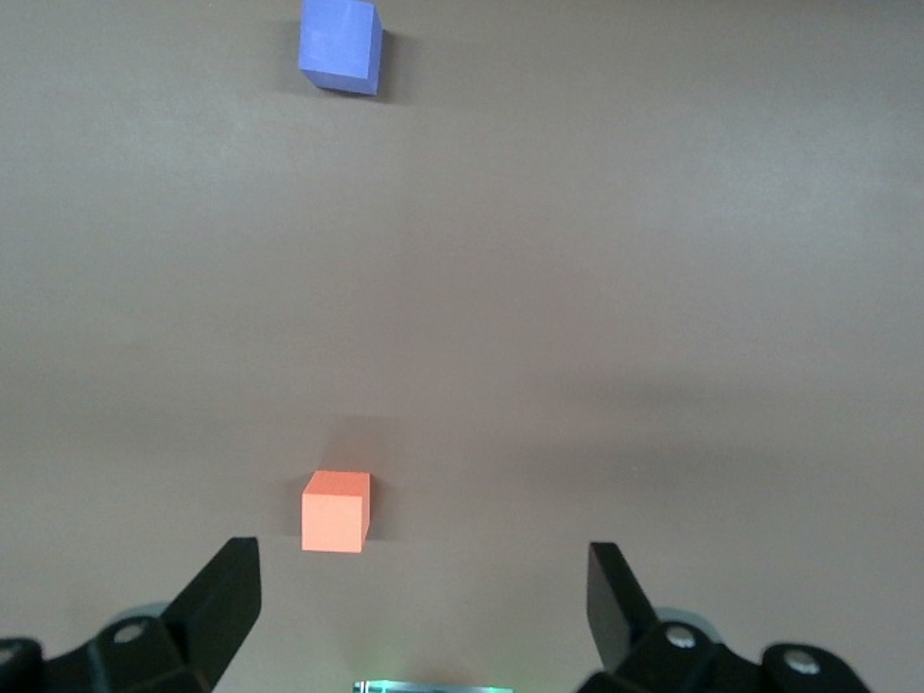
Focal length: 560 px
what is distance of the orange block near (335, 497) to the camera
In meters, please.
Approximately 0.560m.

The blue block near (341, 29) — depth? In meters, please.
It's about 0.478m away.

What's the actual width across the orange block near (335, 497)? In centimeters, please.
Somewhere near 6.6cm.

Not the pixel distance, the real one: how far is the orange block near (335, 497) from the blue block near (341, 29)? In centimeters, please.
It comes to 43.3cm.

